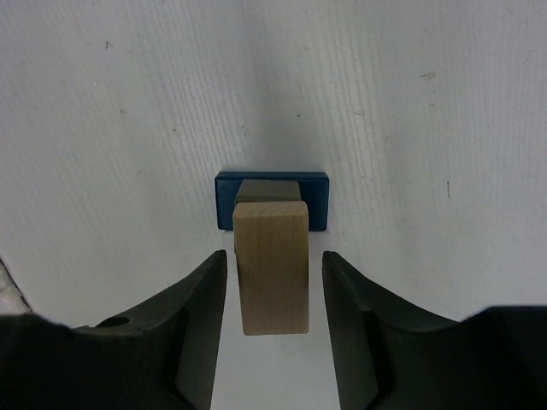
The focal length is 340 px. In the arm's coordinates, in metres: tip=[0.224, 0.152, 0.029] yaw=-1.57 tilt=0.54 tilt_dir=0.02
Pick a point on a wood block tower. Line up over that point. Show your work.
Wood block tower: pixel (272, 256)
Spot straight below the gripper: (277, 250)
Offset right in the picture ≈ -0.001 m
Offset up in the picture ≈ 0.004 m
Picture right, in the arm's axes = (cos(yaw), sin(yaw)) = (cos(-1.57), sin(-1.57)) = (0.001, -1.000)
Picture up, in the arm's axes = (-sin(yaw), cos(yaw)) = (1.000, 0.001)
Move = offset right × picture right + offset up × picture up = -0.001 × (0.001, -1.000) + 0.004 × (1.000, 0.001) = (0.004, 0.001) m
Target = tip + move = (0.224, 0.152) + (0.004, 0.001) = (0.228, 0.153) m
Distance to move = √(0.004² + 0.001²) = 0.004 m
Lined up before moving (within 0.02 m)? 0.004 < 0.02, so yes
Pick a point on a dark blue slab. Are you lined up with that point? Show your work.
Dark blue slab: pixel (314, 201)
Spot straight below the gripper: (277, 250)
Offset right in the picture ≈ 0.019 m
Offset up in the picture ≈ 0.013 m
Picture right, in the arm's axes = (cos(yaw), sin(yaw)) = (cos(-1.57), sin(-1.57)) = (0.001, -1.000)
Picture up, in the arm's axes = (-sin(yaw), cos(yaw)) = (1.000, 0.001)
Move = offset right × picture right + offset up × picture up = 0.019 × (0.001, -1.000) + 0.013 × (1.000, 0.001) = (0.013, -0.019) m
Target = tip + move = (0.224, 0.152) + (0.013, -0.019) = (0.237, 0.133) m
Distance to move = √(0.013² + (-0.019)²) = 0.023 m
Lined up (within 0.02 m)? 0.023 ≥ 0.02, so no
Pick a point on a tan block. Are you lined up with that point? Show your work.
Tan block: pixel (272, 282)
Spot straight below the gripper: (277, 250)
Offset right in the picture ≈ -0.001 m
Offset up in the picture ≈ -0.008 m
Picture right, in the arm's axes = (cos(yaw), sin(yaw)) = (cos(-1.57), sin(-1.57)) = (0.001, -1.000)
Picture up, in the arm's axes = (-sin(yaw), cos(yaw)) = (1.000, 0.001)
Move = offset right × picture right + offset up × picture up = -0.001 × (0.001, -1.000) + (-0.008) × (1.000, 0.001) = (-0.008, 0.001) m
Target = tip + move = (0.224, 0.152) + (-0.008, 0.001) = (0.216, 0.153) m
Distance to move = √((-0.008)² + 0.001²) = 0.008 m
Lined up (within 0.02 m)? 0.008 < 0.02, so yes
